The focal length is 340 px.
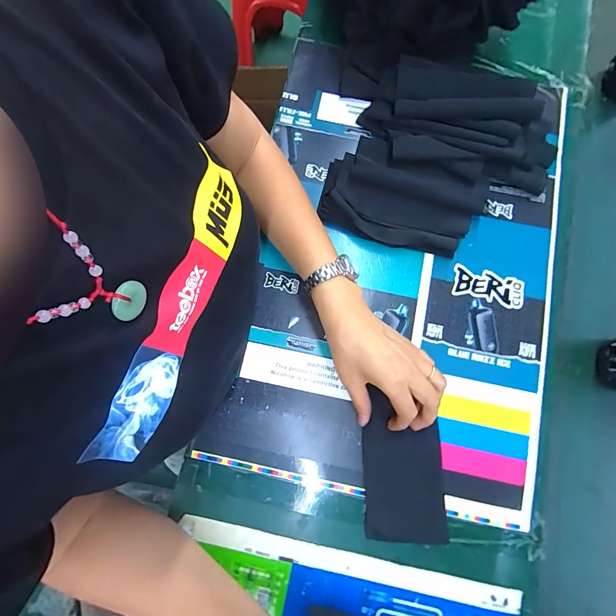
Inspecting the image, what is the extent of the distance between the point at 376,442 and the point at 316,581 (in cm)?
15.4

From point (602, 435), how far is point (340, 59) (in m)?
0.562

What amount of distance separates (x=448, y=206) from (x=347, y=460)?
31.8 cm

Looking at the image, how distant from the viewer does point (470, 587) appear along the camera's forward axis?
350mm

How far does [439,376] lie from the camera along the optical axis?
1.143ft

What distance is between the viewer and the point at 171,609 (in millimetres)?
287

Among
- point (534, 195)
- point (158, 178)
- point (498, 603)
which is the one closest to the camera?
point (158, 178)

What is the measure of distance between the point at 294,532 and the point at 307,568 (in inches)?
1.50

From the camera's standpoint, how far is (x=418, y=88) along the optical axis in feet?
1.363

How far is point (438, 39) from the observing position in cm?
40.9

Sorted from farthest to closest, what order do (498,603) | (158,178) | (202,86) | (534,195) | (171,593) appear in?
1. (534,195)
2. (498,603)
3. (171,593)
4. (202,86)
5. (158,178)

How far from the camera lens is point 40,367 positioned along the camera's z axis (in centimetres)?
15.3

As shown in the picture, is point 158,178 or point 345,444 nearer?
point 158,178

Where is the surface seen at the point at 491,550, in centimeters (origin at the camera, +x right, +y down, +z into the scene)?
(19.2, 25.5, 35.7)

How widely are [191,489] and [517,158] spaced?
1.743ft

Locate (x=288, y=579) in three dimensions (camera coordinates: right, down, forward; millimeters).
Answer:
(-21, 285, 357)

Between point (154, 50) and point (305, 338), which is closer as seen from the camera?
point (154, 50)

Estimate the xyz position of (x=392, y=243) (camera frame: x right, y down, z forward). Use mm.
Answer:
(101, -77, 407)

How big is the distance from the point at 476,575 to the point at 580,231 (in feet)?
1.387

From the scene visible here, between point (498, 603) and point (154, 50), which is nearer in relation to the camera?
point (154, 50)

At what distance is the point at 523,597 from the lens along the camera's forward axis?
1.155ft

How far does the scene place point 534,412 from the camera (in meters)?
0.383

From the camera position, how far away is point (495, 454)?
37.4cm
